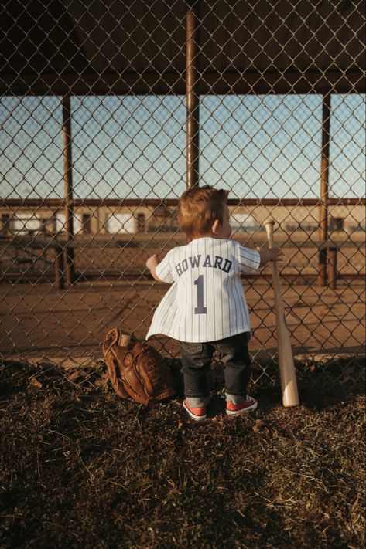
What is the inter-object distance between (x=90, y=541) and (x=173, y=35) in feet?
13.3

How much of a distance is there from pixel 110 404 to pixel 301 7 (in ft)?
11.1

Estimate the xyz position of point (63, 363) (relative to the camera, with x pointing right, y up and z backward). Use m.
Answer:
(-0.70, -0.53, -2.42)

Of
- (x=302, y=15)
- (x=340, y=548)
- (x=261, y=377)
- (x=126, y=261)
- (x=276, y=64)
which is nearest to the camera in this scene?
(x=340, y=548)

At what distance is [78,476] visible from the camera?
1.67 meters

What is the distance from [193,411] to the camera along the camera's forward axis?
6.59 ft

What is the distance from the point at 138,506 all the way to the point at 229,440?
54 centimetres

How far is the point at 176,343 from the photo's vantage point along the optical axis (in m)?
2.87

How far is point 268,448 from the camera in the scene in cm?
182

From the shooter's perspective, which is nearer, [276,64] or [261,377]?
[261,377]

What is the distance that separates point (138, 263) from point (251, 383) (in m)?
7.27

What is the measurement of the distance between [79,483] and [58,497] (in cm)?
10

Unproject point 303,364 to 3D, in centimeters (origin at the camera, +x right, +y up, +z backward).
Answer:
(73, -54, -246)

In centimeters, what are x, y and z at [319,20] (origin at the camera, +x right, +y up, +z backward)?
(119, 223, -358)

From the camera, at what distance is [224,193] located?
1.97 meters

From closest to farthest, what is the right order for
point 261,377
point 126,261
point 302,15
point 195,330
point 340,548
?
point 340,548
point 195,330
point 261,377
point 302,15
point 126,261

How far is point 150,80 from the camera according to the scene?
15.5 ft

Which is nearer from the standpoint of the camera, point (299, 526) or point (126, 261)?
point (299, 526)

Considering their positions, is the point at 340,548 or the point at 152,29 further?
the point at 152,29

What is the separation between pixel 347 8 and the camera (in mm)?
3340

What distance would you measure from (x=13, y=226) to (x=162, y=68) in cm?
997

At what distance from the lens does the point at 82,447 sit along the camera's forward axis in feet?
5.98

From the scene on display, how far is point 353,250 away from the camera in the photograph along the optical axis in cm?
1038
